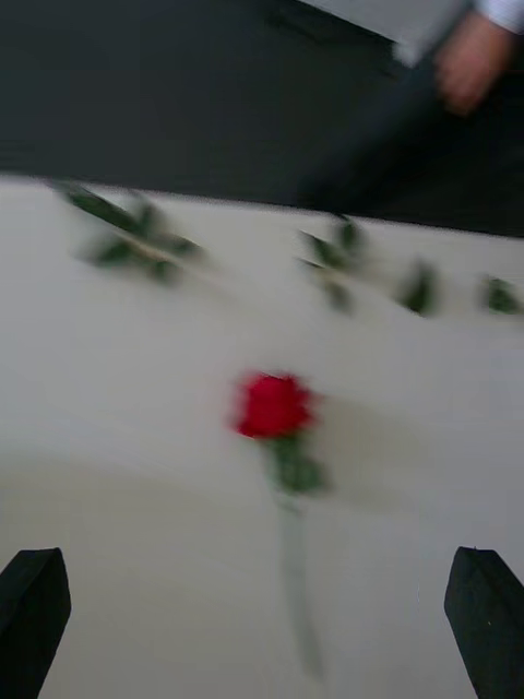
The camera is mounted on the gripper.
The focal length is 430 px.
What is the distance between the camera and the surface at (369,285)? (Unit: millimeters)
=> Approximately 602 millimeters.
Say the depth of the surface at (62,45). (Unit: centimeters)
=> The camera is 129 centimeters from the surface at (62,45).
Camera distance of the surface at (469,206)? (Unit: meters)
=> About 2.08 meters from the camera.
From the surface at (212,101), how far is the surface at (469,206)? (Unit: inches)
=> roughly 53 inches
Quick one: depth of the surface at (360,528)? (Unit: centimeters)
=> Maybe 50 centimeters.
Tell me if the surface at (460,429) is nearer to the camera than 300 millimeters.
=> no
